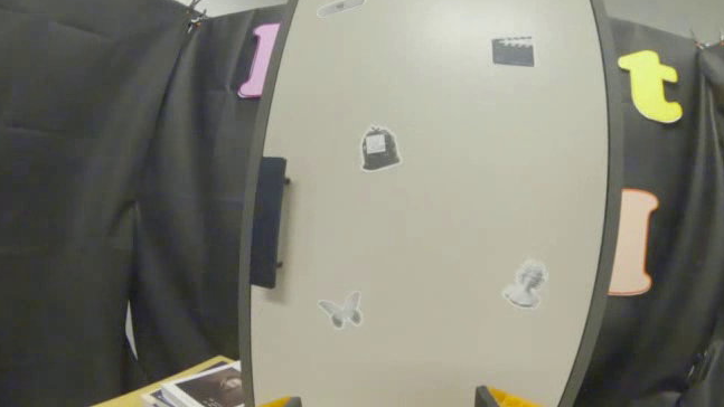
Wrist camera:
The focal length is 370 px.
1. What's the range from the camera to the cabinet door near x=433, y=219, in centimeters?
That's 33.7 centimeters.
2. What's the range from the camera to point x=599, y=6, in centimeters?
That's 29.2 centimeters.
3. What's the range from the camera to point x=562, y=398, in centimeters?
That's 28.1 centimeters.
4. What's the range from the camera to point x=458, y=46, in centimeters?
That's 33.9 centimeters.
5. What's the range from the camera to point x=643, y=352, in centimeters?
That's 59.8 centimeters.
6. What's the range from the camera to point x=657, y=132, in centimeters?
That's 67.1 centimeters.
